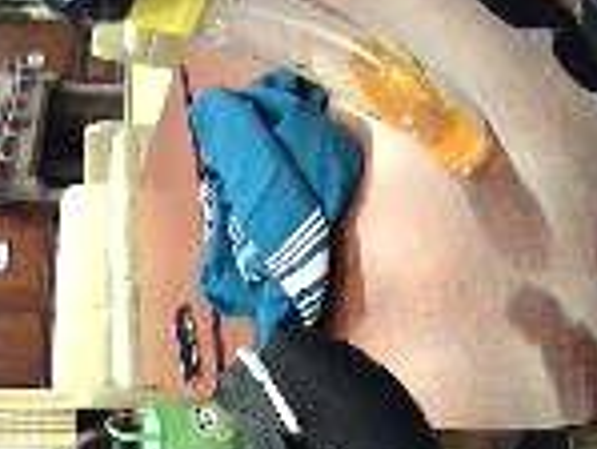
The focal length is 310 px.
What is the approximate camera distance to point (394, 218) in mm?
259

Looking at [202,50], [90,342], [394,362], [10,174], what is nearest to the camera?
[394,362]

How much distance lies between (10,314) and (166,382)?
2938 millimetres

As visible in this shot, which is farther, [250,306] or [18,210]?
[18,210]

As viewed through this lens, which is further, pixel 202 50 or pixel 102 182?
pixel 102 182

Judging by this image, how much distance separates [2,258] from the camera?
7.293 ft

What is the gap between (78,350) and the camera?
140.7cm

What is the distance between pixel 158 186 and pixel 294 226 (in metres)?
0.662

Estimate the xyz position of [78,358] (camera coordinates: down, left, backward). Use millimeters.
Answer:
(788, 1248, -1387)

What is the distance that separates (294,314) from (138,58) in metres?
2.033

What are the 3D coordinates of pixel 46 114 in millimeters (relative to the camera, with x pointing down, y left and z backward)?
(-1535, 2786, -2851)

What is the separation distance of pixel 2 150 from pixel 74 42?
2.344m

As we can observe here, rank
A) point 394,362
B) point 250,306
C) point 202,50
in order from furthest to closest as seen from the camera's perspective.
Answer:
point 202,50, point 250,306, point 394,362

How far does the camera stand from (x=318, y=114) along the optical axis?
0.300 meters

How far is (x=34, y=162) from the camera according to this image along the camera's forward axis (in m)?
2.535

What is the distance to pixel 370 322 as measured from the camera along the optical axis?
10.35 inches

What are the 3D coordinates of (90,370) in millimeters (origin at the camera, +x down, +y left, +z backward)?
(859, 1164, -1391)

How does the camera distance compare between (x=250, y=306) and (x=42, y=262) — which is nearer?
(x=250, y=306)

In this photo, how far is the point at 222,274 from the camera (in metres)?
0.368

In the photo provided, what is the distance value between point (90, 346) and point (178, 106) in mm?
1576

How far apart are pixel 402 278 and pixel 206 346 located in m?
0.364

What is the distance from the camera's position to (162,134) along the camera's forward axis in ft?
2.600

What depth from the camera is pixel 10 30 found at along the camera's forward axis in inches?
122.05
